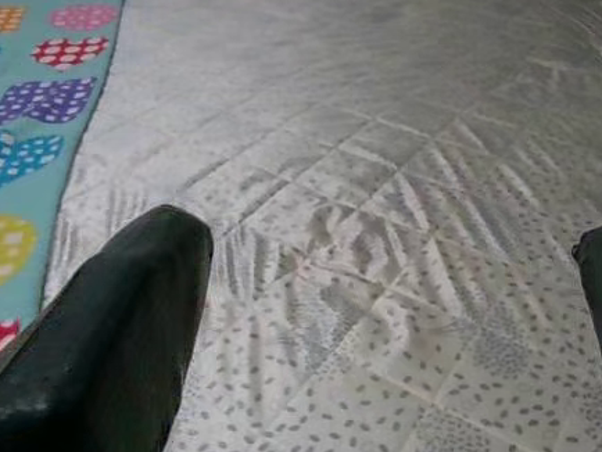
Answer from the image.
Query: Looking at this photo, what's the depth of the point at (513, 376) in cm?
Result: 48.8 cm
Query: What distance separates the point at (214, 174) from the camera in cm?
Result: 73.6 cm
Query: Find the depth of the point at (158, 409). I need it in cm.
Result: 8.1 cm
